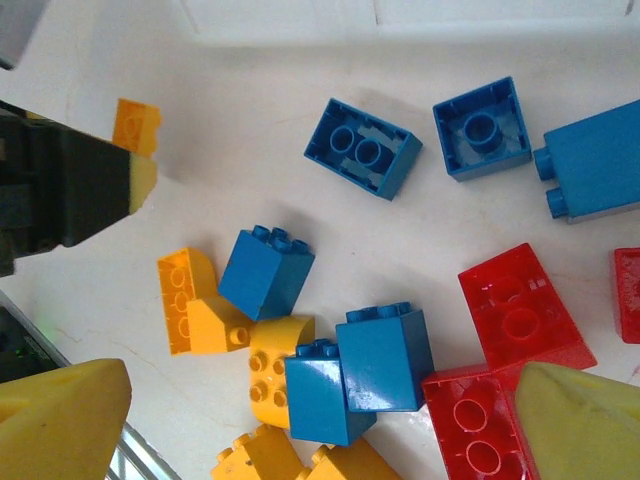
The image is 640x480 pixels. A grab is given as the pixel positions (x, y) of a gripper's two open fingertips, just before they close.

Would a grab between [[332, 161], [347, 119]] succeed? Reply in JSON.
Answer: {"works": false, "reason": "too_narrow"}

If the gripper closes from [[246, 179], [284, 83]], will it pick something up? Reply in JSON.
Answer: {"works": false, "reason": "misses"}

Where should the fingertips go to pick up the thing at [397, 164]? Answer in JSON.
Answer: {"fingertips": [[344, 200], [394, 103]]}

